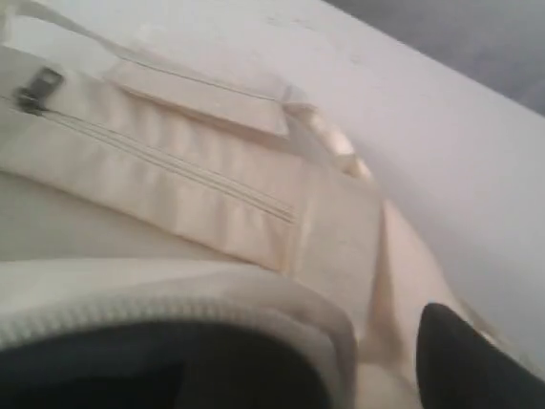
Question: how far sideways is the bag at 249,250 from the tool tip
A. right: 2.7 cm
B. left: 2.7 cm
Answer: B

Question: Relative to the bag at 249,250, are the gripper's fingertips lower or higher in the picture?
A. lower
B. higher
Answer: A

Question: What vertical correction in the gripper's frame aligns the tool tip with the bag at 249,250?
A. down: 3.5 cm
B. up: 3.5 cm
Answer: A

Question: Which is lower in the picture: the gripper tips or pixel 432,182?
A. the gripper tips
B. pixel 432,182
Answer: A

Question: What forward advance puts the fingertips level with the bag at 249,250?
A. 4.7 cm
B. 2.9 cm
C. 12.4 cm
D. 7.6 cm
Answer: C

